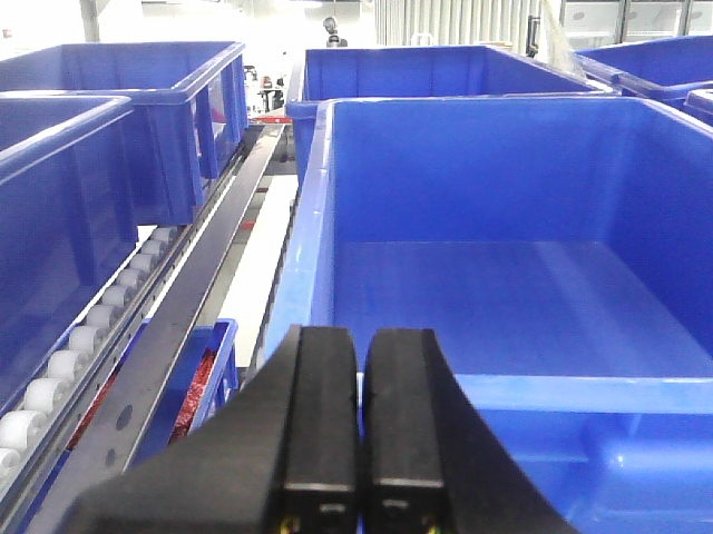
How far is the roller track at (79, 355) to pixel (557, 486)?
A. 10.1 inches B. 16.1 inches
B
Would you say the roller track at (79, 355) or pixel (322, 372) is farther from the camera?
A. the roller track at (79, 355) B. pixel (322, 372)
A
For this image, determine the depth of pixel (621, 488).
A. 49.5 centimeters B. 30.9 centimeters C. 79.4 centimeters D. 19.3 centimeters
D
